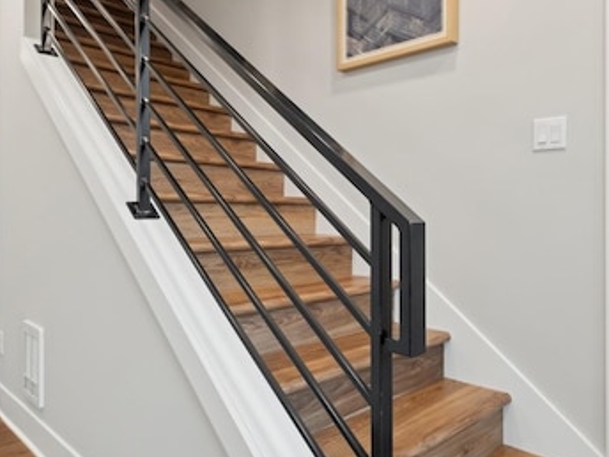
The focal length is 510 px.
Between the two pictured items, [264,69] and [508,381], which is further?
[264,69]

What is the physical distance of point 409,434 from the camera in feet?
4.57

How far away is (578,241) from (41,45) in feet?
7.63

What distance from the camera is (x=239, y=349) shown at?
49.5 inches

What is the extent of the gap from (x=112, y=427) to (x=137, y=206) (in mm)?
693

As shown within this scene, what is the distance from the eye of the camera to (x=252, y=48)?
8.99 feet

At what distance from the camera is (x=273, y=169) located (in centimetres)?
257

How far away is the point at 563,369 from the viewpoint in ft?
5.18

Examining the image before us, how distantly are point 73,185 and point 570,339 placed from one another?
174 centimetres

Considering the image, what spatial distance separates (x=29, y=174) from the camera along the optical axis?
2237 millimetres

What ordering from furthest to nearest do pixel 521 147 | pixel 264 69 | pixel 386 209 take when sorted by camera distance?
pixel 264 69 → pixel 521 147 → pixel 386 209

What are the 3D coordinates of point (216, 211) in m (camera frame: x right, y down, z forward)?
(-0.35, -0.07, 2.10)

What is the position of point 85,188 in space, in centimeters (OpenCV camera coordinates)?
(-74, -14, 176)

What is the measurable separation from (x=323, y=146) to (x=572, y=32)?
1.05 metres

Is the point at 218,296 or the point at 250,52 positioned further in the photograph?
the point at 250,52

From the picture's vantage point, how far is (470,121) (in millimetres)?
1799

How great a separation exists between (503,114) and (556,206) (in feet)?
1.19

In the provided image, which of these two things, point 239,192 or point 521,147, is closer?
point 521,147

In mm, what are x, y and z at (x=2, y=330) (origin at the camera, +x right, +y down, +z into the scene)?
(-1455, 490, 2549)

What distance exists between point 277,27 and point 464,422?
202 centimetres

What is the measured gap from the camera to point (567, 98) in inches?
61.2

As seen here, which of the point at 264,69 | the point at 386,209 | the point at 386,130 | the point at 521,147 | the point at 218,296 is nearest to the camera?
the point at 386,209

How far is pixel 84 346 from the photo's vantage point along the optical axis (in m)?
1.78
